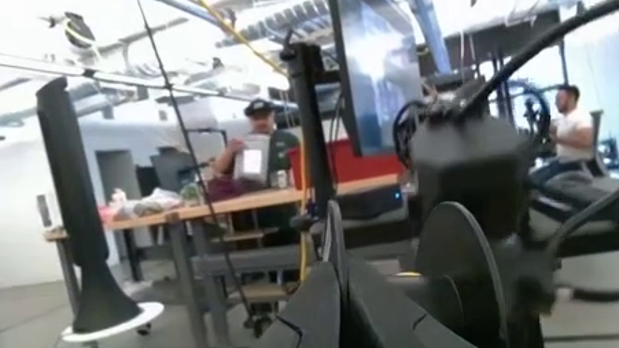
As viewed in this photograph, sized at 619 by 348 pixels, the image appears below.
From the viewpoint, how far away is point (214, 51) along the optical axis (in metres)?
5.342

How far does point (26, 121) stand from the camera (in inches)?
204.17

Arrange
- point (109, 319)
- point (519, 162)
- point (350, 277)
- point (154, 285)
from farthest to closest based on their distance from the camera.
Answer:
point (154, 285)
point (109, 319)
point (519, 162)
point (350, 277)

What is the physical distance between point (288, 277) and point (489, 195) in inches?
94.72

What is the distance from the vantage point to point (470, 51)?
551.0 centimetres

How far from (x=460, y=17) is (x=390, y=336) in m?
5.866

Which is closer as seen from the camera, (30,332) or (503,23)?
(30,332)

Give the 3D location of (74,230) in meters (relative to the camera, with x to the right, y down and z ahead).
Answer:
(-0.925, 0.225, 1.714)

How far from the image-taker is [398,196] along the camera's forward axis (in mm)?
920

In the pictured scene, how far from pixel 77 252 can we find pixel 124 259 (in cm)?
209.0

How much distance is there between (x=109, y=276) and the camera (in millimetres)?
1747

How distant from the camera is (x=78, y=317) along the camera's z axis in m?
1.702

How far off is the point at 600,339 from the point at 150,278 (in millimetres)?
3113

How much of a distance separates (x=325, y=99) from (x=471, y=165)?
817mm

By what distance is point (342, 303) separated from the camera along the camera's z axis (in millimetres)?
80

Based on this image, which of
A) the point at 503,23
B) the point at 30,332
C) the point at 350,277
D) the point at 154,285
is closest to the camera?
the point at 350,277

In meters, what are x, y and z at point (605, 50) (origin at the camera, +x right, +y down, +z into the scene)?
(3.212, -1.341, 4.926)

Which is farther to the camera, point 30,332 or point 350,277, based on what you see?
point 30,332

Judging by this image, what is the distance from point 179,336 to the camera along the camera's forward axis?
3.328 meters

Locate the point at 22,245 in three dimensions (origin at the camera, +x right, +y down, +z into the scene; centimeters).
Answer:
(-334.0, 83.8, 502.6)

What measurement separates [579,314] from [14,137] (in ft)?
18.857

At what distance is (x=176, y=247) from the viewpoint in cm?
258.4

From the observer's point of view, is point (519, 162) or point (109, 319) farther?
point (109, 319)
